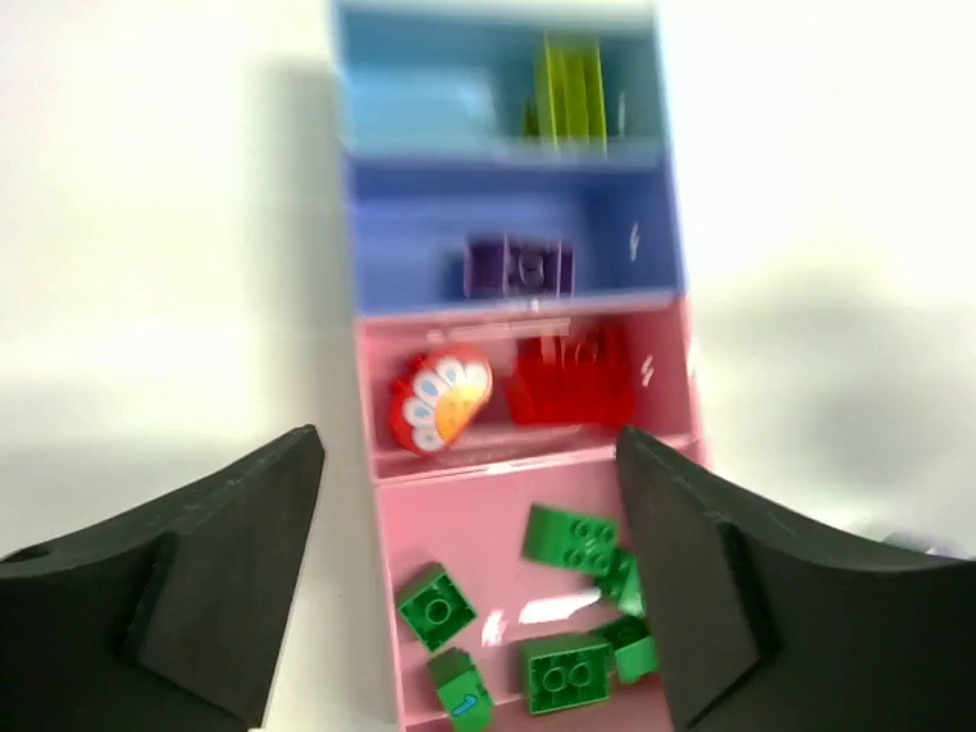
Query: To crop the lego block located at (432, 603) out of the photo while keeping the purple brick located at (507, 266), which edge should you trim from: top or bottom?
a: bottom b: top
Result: a: bottom
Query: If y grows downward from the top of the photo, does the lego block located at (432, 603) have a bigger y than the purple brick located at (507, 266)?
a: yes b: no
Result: a: yes
